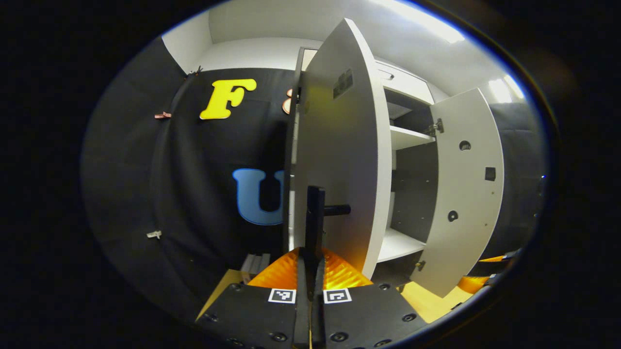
Find the depth of the point at (x=441, y=194). Answer in inches. Digits only. 15.6
How far from the camera would you say the point at (x=403, y=149) is (inches)? Digits only. 25.0
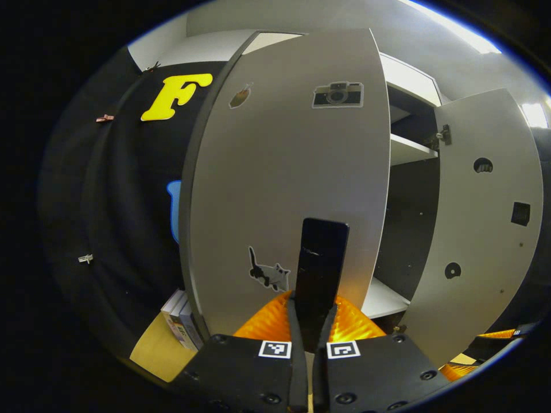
Find the depth of the point at (x=184, y=267). Answer in inches. Digits only. 8.8
How far from the camera would you say the point at (x=181, y=126) is (inches)? Digits only. 23.1
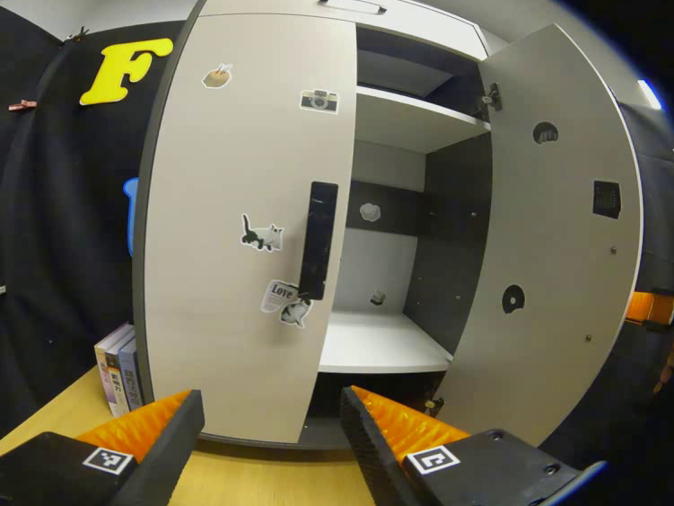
Find the depth of the point at (x=480, y=390). Answer in inches. Digits only. 13.7
How far from the camera would you say the point at (x=293, y=305) is (inches)? Digits only. 14.1
